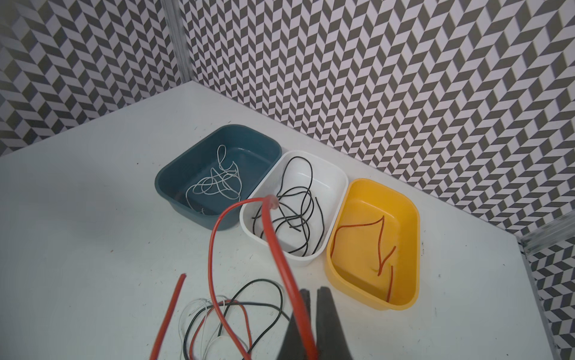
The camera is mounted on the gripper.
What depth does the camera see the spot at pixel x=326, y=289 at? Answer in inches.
3.4

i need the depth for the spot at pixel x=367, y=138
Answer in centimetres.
59.4

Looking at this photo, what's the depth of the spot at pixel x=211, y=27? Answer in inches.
23.9

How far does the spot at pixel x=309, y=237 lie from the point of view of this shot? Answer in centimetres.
43.4

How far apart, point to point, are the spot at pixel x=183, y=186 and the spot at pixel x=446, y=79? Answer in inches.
24.1

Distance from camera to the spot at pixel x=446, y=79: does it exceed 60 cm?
No.

